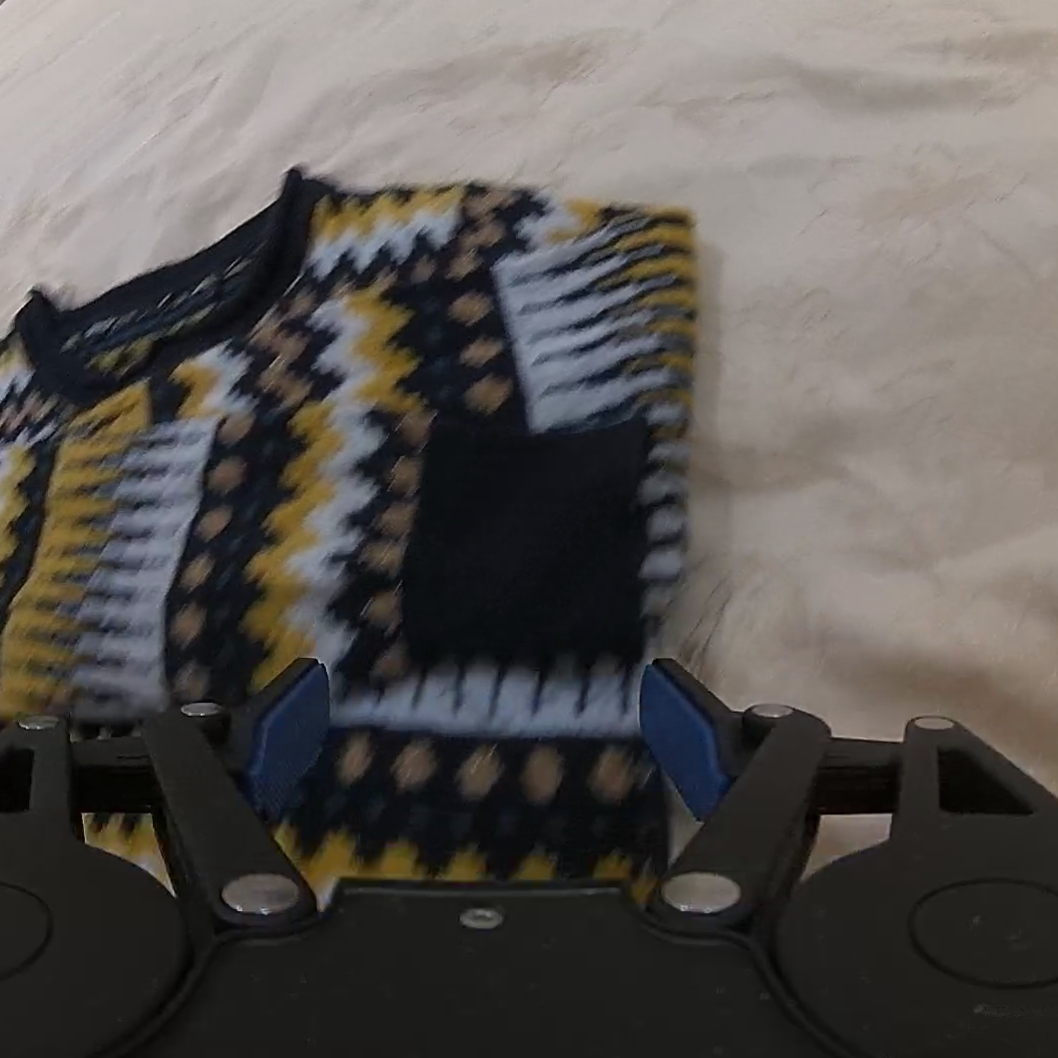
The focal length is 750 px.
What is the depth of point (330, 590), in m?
0.20
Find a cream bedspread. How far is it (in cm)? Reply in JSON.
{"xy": [876, 250], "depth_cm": 20.4}
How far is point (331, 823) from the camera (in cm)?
17.8
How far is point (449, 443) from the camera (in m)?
0.22
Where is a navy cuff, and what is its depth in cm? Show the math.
Pixel: (527, 539)
Endpoints: (410, 541), (647, 543)
Apparent span = sqrt((647 - 410)^2 + (543 - 541)^2) = 237 px
Real span: about 6.4 cm
Distance from the camera = focal length * real span / apparent span = 750 * 6.4 / 237 = 20.3 cm
